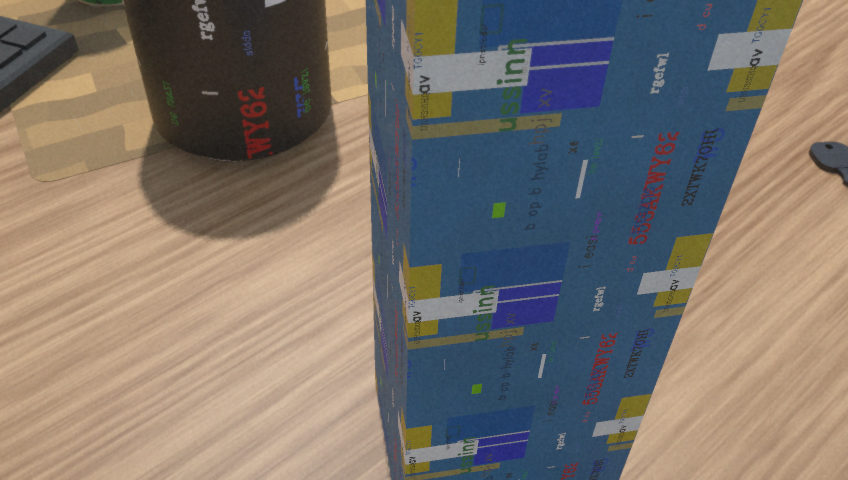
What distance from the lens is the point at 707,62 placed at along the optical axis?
0.470ft

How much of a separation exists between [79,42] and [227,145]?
152 mm

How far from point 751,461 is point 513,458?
106mm

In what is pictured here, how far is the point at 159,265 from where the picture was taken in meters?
0.343

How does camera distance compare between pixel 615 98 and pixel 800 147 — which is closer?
pixel 615 98

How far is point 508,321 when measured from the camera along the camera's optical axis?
0.606 ft

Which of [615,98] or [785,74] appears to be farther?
[785,74]

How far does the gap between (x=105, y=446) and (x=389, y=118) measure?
17.8 cm

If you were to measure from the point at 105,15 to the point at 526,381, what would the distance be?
394mm

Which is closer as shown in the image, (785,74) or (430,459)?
(430,459)

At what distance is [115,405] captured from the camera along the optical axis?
11.56 inches

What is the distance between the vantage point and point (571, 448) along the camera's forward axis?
23.1 cm

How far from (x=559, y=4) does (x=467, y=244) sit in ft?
0.175

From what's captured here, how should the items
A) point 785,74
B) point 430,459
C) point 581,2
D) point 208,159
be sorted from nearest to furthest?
point 581,2
point 430,459
point 208,159
point 785,74

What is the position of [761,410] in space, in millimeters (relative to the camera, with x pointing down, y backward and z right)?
(62, -299, 124)

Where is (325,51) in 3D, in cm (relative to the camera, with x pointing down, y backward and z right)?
(-8.9, -38.7, -4.7)

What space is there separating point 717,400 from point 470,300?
0.166m

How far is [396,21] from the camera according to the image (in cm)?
14.7

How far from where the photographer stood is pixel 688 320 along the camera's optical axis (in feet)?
1.080

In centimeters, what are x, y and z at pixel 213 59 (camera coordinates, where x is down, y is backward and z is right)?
(-7.6, -34.6, -8.9)

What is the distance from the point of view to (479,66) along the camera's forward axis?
0.135 metres

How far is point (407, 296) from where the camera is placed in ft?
0.573

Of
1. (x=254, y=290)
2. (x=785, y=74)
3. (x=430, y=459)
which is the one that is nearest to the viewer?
(x=430, y=459)
